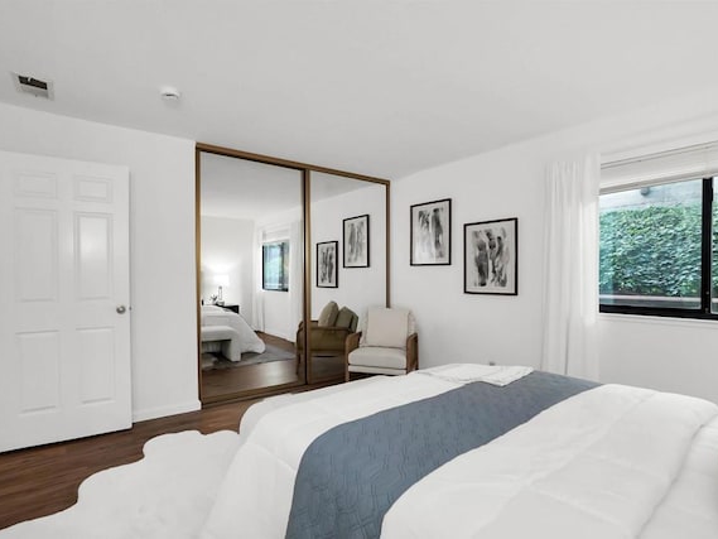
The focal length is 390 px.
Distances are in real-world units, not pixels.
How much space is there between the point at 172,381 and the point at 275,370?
1.14m

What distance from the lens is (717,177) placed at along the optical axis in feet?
9.30

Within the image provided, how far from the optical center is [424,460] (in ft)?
3.94

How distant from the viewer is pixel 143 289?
343 cm

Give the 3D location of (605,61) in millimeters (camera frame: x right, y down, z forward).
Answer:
(1487, -1258, 2387)

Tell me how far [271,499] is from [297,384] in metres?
3.13

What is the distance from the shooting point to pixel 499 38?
2.15 m

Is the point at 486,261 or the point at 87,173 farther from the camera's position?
the point at 486,261

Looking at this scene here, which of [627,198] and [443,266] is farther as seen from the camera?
[443,266]

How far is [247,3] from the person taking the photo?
6.16 ft

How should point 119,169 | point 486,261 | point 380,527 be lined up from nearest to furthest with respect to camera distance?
1. point 380,527
2. point 119,169
3. point 486,261

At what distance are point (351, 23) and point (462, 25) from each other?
0.57m

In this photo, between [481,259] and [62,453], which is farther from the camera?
[481,259]

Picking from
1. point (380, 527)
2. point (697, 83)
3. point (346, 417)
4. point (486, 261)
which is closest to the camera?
point (380, 527)

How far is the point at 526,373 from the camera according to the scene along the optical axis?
2.28 m

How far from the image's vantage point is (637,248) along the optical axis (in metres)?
3.26

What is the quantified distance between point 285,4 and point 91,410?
3.16 m

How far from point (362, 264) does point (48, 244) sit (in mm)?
3117

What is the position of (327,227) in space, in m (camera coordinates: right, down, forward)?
(-0.38, -0.50, 4.71)

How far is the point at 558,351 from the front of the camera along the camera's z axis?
11.1ft

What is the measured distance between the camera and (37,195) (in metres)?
2.91

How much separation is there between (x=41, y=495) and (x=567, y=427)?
277 cm

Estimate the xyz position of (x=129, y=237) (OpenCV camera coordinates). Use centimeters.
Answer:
(-194, -27, 334)
